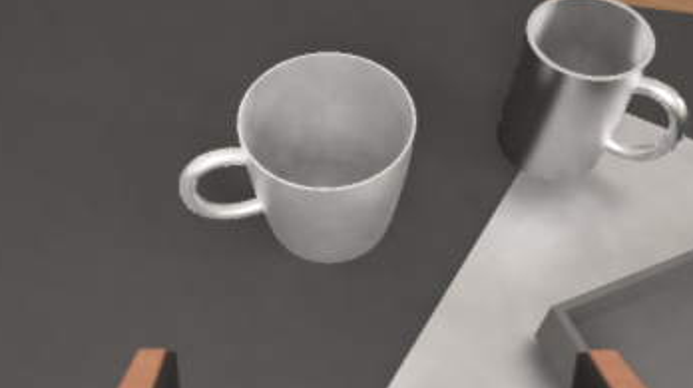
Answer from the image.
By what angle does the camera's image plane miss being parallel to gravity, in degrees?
57°
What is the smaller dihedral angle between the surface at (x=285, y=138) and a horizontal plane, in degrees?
83°
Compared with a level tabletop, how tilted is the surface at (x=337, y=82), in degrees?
87°
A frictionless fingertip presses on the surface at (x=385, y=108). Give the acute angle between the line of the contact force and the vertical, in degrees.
87°
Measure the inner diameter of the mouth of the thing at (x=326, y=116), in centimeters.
9.5cm
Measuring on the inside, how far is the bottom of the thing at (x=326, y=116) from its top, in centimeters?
9.3cm
